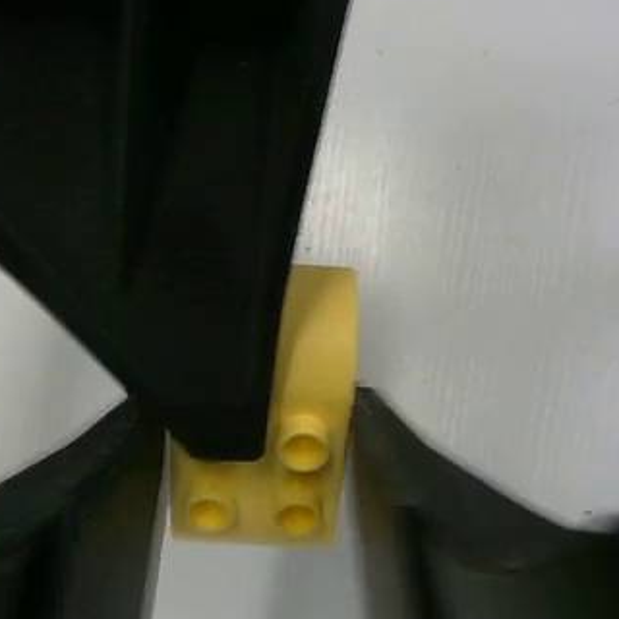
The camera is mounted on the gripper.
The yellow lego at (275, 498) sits 0.02 m from the gripper's fingertips.
